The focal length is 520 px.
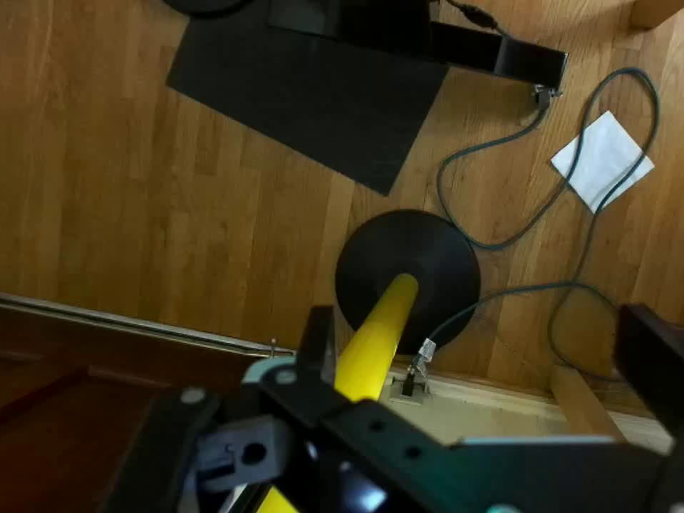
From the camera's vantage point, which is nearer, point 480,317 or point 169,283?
point 480,317

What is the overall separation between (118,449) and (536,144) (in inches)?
40.06

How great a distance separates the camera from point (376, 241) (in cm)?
125.5

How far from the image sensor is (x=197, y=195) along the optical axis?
1.34 m

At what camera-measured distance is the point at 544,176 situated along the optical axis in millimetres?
1161

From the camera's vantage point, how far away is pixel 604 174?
113.3 cm

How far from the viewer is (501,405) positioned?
1.11 metres

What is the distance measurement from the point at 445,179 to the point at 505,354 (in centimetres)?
44.3

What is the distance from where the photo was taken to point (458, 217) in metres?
1.22

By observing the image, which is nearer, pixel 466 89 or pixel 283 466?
pixel 283 466

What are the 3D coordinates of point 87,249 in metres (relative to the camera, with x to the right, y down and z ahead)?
(-0.660, -0.017, 1.421)

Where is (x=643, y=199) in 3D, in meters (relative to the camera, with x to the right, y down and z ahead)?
(0.672, -0.127, 1.124)

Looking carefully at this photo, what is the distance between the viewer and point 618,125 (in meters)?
1.11

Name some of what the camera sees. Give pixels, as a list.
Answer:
- cable (519, 235)

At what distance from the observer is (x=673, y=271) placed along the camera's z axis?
1.13 metres

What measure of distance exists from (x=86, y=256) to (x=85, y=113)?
36.3cm

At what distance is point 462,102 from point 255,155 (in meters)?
0.51

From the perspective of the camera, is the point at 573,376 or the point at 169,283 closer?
the point at 573,376
